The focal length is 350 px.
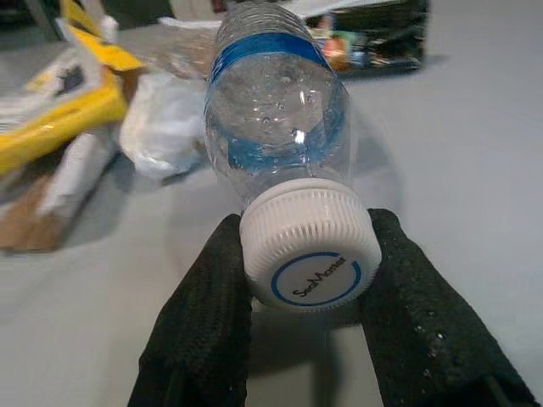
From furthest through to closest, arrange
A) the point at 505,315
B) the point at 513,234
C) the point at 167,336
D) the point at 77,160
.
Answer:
the point at 77,160 → the point at 513,234 → the point at 505,315 → the point at 167,336

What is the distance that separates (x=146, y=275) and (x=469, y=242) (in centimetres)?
11.4

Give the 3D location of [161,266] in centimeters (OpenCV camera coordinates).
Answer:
(-4.3, 2.4, 13.0)

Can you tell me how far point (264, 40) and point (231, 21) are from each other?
0.053 m

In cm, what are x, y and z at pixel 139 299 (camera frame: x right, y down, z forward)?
(-4.8, 3.4, 11.9)

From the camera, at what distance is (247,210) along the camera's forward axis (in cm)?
7.9

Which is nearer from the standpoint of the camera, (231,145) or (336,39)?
(231,145)

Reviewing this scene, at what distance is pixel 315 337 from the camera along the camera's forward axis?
89 millimetres

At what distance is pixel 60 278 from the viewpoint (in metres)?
0.136

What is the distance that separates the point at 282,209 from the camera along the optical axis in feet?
0.231

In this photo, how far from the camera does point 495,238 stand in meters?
0.111

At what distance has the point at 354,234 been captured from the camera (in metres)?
0.068

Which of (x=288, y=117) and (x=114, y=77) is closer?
(x=288, y=117)

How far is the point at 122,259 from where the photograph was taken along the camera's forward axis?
5.42 inches

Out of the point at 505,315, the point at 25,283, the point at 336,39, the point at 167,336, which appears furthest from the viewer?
the point at 336,39

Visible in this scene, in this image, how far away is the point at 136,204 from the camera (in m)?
0.167

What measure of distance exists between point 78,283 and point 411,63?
0.750ft

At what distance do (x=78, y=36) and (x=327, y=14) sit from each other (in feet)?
0.569

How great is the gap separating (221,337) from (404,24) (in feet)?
0.764

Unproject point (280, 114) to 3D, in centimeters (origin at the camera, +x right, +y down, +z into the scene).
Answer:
(0.1, -2.5, 9.7)

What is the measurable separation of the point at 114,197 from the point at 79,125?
0.162ft

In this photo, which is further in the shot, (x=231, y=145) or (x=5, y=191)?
(x=5, y=191)

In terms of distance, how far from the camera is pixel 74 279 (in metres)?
0.134
